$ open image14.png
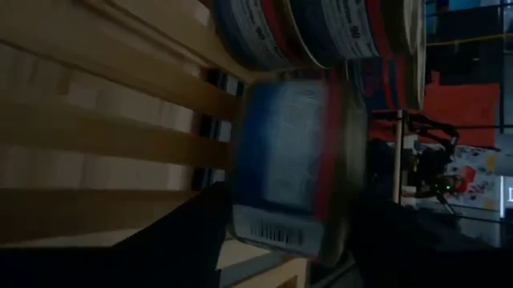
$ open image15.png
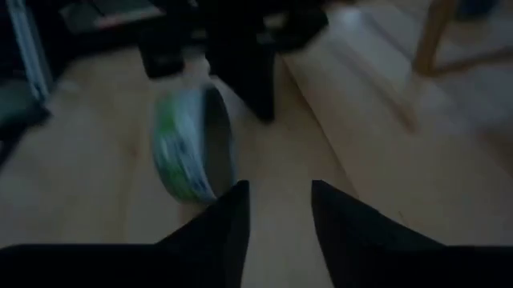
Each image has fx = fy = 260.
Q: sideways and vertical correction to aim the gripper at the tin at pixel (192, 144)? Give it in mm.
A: left: 49 millimetres / up: 3 millimetres
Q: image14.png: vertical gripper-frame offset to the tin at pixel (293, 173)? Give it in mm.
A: up: 18 millimetres
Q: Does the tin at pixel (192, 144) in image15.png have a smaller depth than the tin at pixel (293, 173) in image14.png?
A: no
